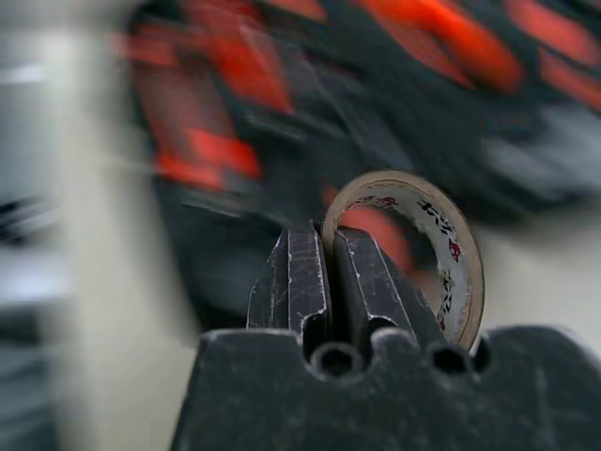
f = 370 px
| greater camera distance (pixel (294, 303), the tape roll seen at (451, 254)) | tape roll seen at (451, 254) |
| greater camera distance (pixel (373, 136), pixel (213, 344)) | pixel (373, 136) |
| greater camera distance (pixel (412, 306), pixel (251, 132)) | pixel (251, 132) |
| pixel (271, 265) camera depth (centimeters) | 8.0 |
| pixel (290, 250) camera range (centimeters) | 8.0 |
